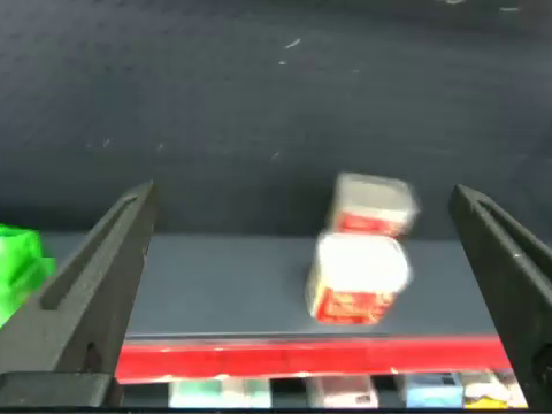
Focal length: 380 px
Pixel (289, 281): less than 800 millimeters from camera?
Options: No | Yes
Yes
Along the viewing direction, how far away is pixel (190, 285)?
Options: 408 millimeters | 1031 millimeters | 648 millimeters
408 millimeters
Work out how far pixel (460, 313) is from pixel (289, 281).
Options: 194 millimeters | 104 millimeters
194 millimeters
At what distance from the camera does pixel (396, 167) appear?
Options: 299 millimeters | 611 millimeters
611 millimeters
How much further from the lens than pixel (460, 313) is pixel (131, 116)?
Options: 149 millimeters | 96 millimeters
96 millimeters
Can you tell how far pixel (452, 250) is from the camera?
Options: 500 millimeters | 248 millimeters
500 millimeters
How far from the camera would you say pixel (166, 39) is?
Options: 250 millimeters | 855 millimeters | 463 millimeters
463 millimeters
